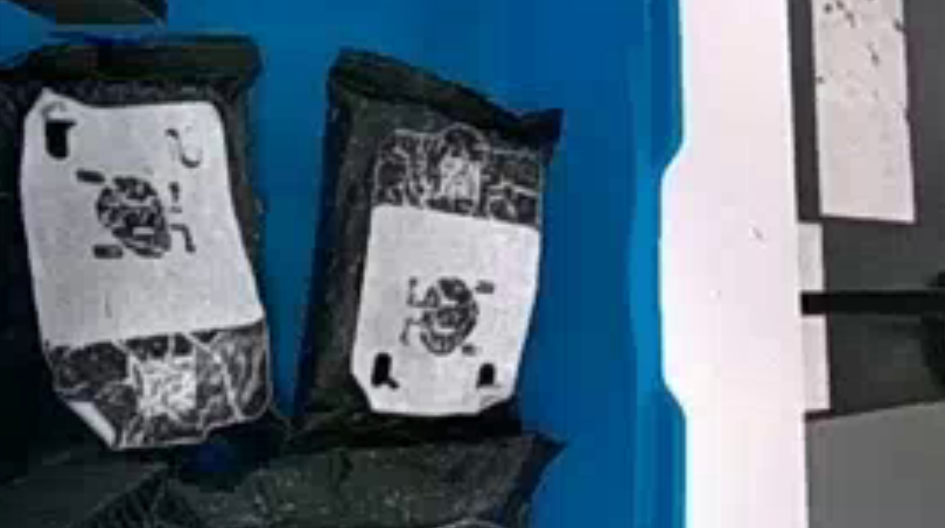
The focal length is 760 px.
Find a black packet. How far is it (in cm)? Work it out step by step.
Location: (435, 159)
Edge pixels: (411, 439), (447, 81)
Span in the image = √((447 − 411)² + (439 − 81)²) = 360 px
Actual span ≈ 11.3 cm
Depth = focal length × actual span ÷ span in the image = 760 × 11.3 ÷ 360 = 23.9 cm
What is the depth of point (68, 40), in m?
0.226
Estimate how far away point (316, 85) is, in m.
0.268
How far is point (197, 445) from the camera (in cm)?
19.8
